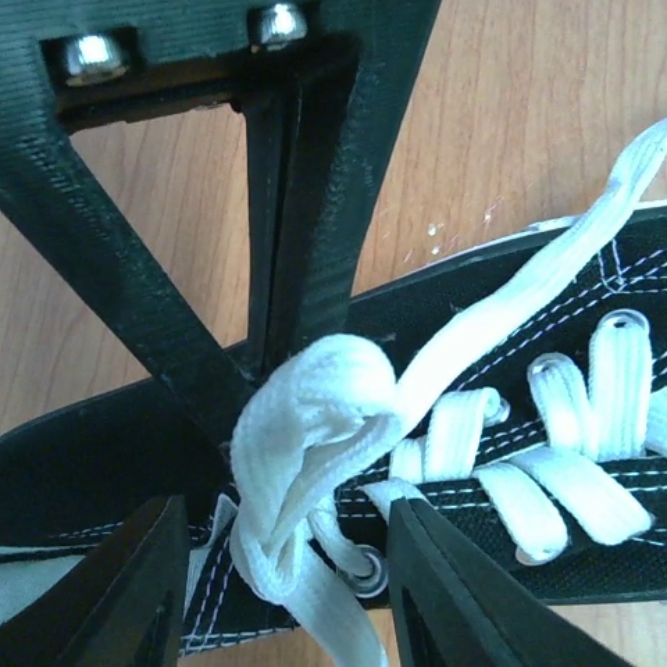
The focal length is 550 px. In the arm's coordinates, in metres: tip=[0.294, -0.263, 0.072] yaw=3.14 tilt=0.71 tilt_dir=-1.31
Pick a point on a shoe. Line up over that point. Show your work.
Shoe: at (573, 375)
Spot straight below the gripper: (289, 532)
Error right in the picture ≈ 0.055 m
Error up in the picture ≈ 0.029 m
Picture right, in the arm's axes = (cos(yaw), sin(yaw)) = (cos(3.14), sin(3.14)) = (-1.000, 0.002)
Picture up, in the arm's axes = (-sin(yaw), cos(yaw)) = (-0.002, -1.000)
Move = error right * picture right + error up * picture up = 0.055 * (-1.000, 0.002) + 0.029 * (-0.002, -1.000) = (-0.055, -0.029) m
Target = tip + move = (0.294, -0.263) + (-0.055, -0.029) = (0.239, -0.292) m
Distance to move = sqrt((-0.055)^2 + (-0.029)^2) = 0.062 m
Lined up to begin with (within 0.02 m)? 0.062 >= 0.02, so no
